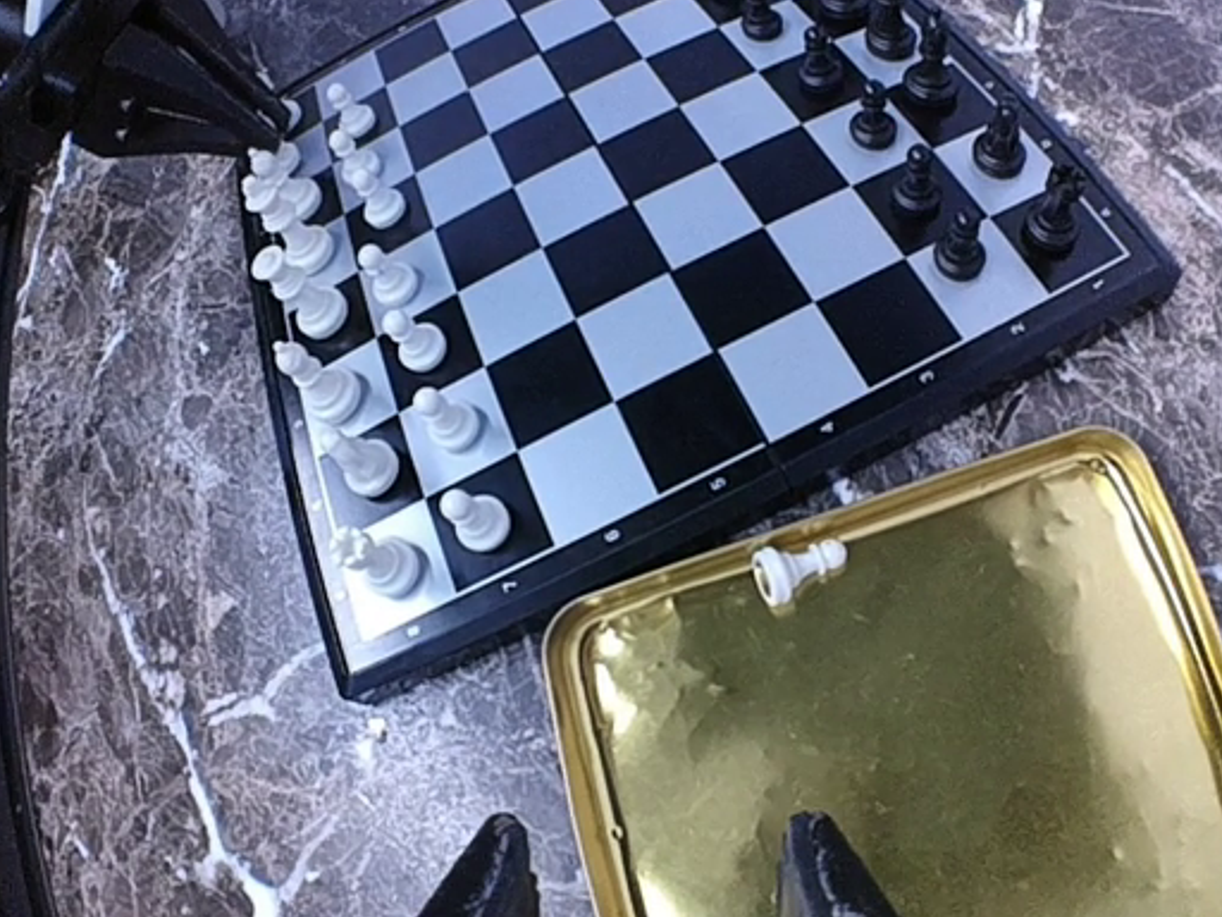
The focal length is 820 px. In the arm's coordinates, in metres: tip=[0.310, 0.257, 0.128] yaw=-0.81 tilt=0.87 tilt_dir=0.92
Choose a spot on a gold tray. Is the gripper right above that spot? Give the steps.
Gold tray: at (1006, 698)
Going straight down, the gripper lands at: (741, 809)
Offset right in the picture: about 0.071 m
Offset up in the picture: about 0.024 m
Picture right, in the arm's axes = (cos(yaw), sin(yaw)) = (cos(-0.81), sin(-0.81)) = (0.689, -0.724)
Picture up, in the arm's axes = (-sin(yaw), cos(yaw)) = (0.724, 0.689)
Move = offset right * picture right + offset up * picture up = 0.071 * (0.689, -0.724) + 0.024 * (0.724, 0.689) = (0.066, -0.035) m
Goal = tip + move = (0.310, 0.257) + (0.066, -0.035) = (0.376, 0.222) m
Length of the move = sqrt(0.066^2 + (-0.035)^2) = 0.075 m
Lined up (within 0.02 m)? 0.075 >= 0.02, so no
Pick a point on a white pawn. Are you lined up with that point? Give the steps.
White pawn: at (480, 519)
Going straight down, the gripper lands at: (741, 809)
Offset right in the picture: about -0.067 m
Offset up in the picture: about 0.076 m
Picture right, in the arm's axes = (cos(yaw), sin(yaw)) = (cos(-0.81), sin(-0.81)) = (0.689, -0.724)
Picture up, in the arm's axes = (-sin(yaw), cos(yaw)) = (0.724, 0.689)
Move = offset right * picture right + offset up * picture up = -0.067 * (0.689, -0.724) + 0.076 * (0.724, 0.689) = (0.009, 0.101) m
Goal = tip + move = (0.310, 0.257) + (0.009, 0.101) = (0.319, 0.358) m
Length of the move = sqrt(0.009^2 + 0.101^2) = 0.101 m
Lined up (within 0.02 m)? 0.101 >= 0.02, so no
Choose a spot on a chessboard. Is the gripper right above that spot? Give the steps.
Chessboard: at (705, 220)
Going straight down, the gripper lands at: (741, 809)
Offset right in the picture: about -0.004 m
Offset up in the picture: about 0.172 m
Picture right, in the arm's axes = (cos(yaw), sin(yaw)) = (cos(-0.81), sin(-0.81)) = (0.689, -0.724)
Picture up, in the arm's axes = (-sin(yaw), cos(yaw)) = (0.724, 0.689)
Move = offset right * picture right + offset up * picture up = -0.004 * (0.689, -0.724) + 0.172 * (0.724, 0.689) = (0.122, 0.121) m
Goal = tip + move = (0.310, 0.257) + (0.122, 0.121) = (0.432, 0.378) m
Length of the move = sqrt(0.122^2 + 0.121^2) = 0.172 m
Lined up (within 0.02 m)? 0.172 >= 0.02, so no
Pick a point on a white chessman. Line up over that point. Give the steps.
White chessman: at (332, 388)
Going straight down, the gripper lands at: (741, 809)
Offset right in the picture: about -0.124 m
Offset up in the picture: about 0.124 m
Picture right, in the arm's axes = (cos(yaw), sin(yaw)) = (cos(-0.81), sin(-0.81)) = (0.689, -0.724)
Picture up, in the arm's axes = (-sin(yaw), cos(yaw)) = (0.724, 0.689)
Move = offset right * picture right + offset up * picture up = -0.124 * (0.689, -0.724) + 0.124 * (0.724, 0.689) = (0.004, 0.175) m
Goal = tip + move = (0.310, 0.257) + (0.004, 0.175) = (0.314, 0.432) m
Length of the move = sqrt(0.004^2 + 0.175^2) = 0.175 m
Lined up before the move (within 0.02 m)? 0.175 >= 0.02, so no
